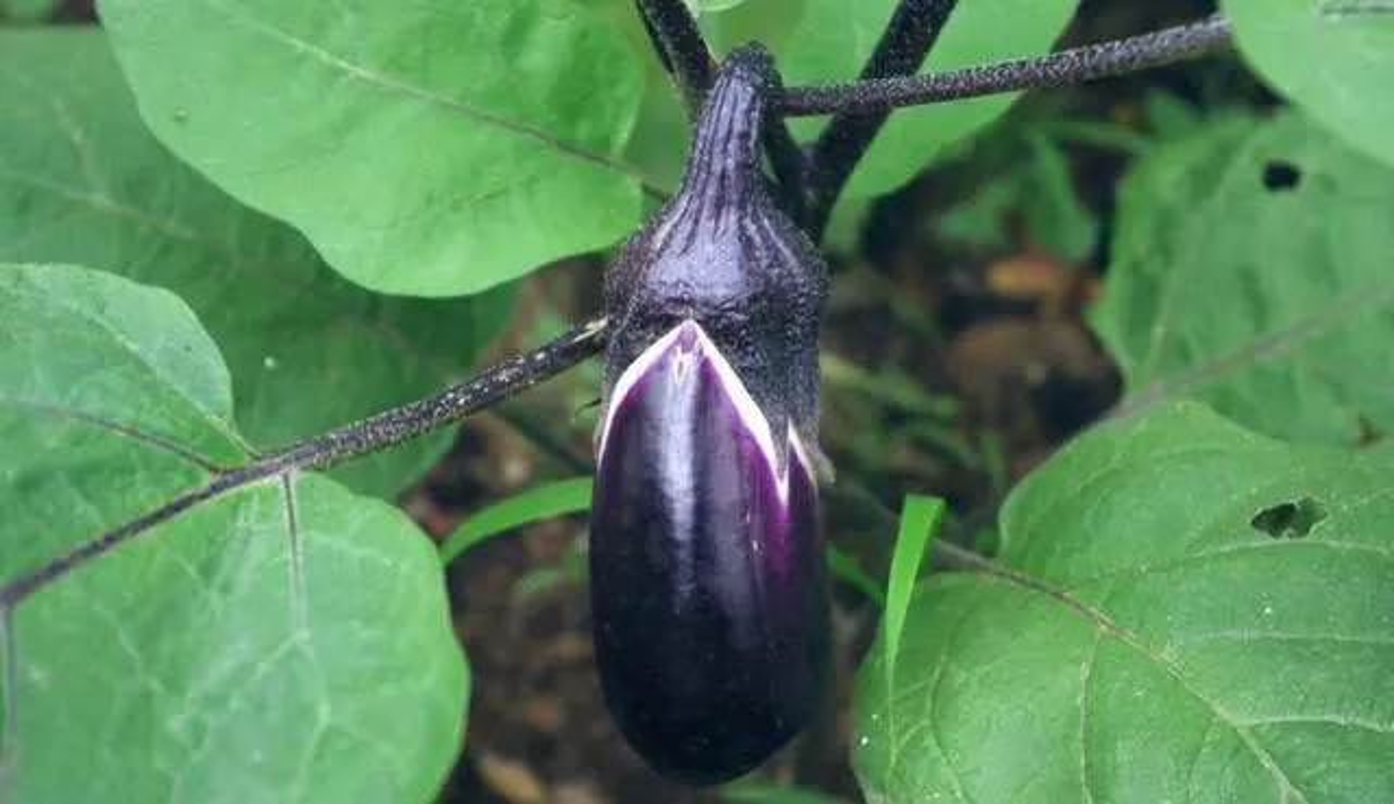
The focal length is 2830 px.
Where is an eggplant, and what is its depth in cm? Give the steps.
Position in the image: (715, 465)
Endpoints: (702, 785), (735, 53)
Size in the image = sqrt((735 - 702)^2 + (785 - 53)^2) = 733 px
True size ≈ 17.5 cm
Distance = focal length * true size / size in the image = 2830 * 17.5 / 733 = 67.6 cm
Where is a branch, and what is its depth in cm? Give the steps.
Position in the image: (1013, 72)
Endpoints: (774, 107), (1227, 38)
Size in the image = sqrt((1227 - 774)^2 + (107 - 38)^2) = 458 px
True size ≈ 11.0 cm
Distance = focal length * true size / size in the image = 2830 * 11.0 / 458 = 68.0 cm
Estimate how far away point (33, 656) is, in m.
0.67
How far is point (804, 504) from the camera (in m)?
0.68
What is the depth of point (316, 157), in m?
0.74
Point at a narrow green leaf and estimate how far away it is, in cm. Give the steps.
Position in the image: (907, 565)
Endpoints: (887, 678), (924, 497)
Size in the image = sqrt((924 - 887)^2 + (678 - 497)^2) = 185 px
True size ≈ 4.8 cm
Distance = focal length * true size / size in the image = 2830 * 4.8 / 185 = 73.4 cm
